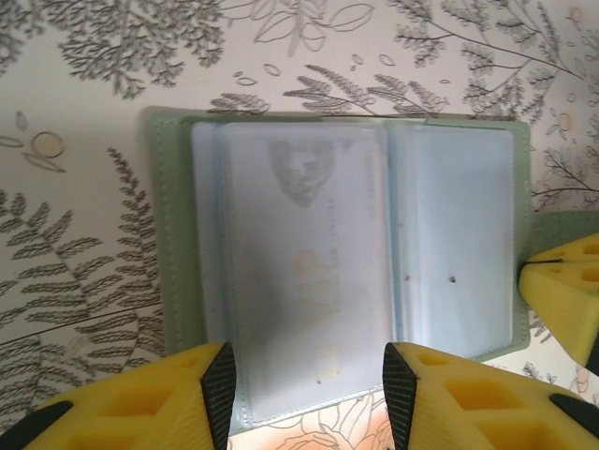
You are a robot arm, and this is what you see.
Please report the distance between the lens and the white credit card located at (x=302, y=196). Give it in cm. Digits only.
11.8
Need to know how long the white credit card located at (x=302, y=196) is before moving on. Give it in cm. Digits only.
9.5
